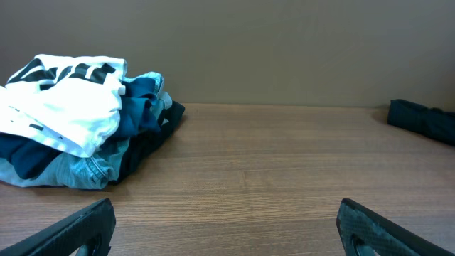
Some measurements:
The separation between the fingertips and the white garment seen at (65, 116) measures 11.1 inches.
